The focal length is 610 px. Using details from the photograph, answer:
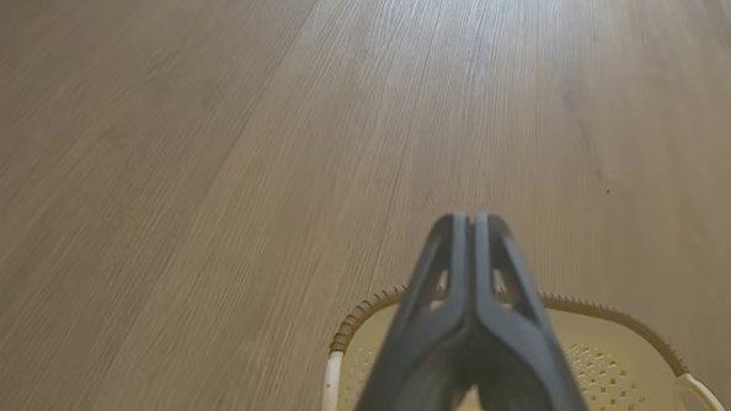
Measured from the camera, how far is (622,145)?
0.898 meters

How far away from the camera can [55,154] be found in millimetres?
659

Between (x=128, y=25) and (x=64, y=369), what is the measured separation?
0.445 metres

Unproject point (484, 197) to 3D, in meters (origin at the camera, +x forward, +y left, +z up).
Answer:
(0.756, -0.149, 0.009)

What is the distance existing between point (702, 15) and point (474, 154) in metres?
0.919

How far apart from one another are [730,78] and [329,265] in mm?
1004

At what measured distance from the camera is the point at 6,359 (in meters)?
0.532

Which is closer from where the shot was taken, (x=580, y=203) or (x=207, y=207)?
(x=207, y=207)

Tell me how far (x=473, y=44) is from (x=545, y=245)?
0.398 metres

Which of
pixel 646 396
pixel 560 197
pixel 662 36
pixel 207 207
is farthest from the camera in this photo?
pixel 662 36

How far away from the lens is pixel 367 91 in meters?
0.829

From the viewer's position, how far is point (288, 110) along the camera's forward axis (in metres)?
0.771

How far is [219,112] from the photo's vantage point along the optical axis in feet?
2.433

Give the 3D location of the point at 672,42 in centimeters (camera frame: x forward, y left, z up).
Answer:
(117.2, -64.7, 34.7)

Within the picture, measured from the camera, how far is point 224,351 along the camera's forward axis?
1.866 ft

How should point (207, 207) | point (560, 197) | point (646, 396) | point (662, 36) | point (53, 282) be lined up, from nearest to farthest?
point (646, 396) < point (53, 282) < point (207, 207) < point (560, 197) < point (662, 36)

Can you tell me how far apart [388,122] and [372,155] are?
0.068 meters

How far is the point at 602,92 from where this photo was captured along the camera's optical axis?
0.984m

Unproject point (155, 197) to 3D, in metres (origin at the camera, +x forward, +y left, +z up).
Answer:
(0.652, 0.205, 0.009)

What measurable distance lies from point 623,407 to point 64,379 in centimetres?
45.8

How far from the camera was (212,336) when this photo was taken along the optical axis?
573 millimetres

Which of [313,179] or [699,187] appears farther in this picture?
[699,187]

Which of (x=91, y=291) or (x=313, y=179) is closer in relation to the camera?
(x=91, y=291)
